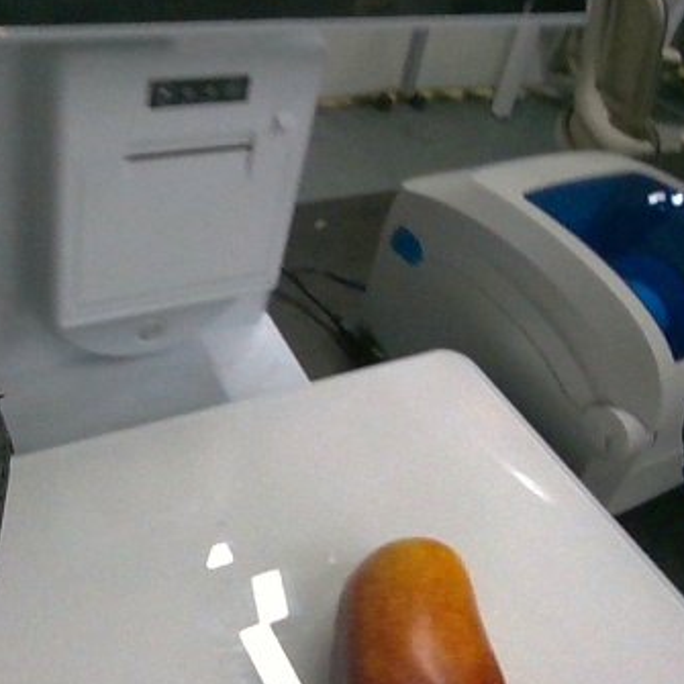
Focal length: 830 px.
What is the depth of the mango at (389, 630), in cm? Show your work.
True span ~ 5.5 cm
Edges: (335, 630), (484, 630)
Span in the image = 484 - 335 = 149 px
Depth = focal length * true span / span in the image = 830 * 5.5 / 149 = 30.6 cm
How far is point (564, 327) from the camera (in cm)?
44.0
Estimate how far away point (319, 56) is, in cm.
37.8
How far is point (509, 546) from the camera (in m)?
0.40
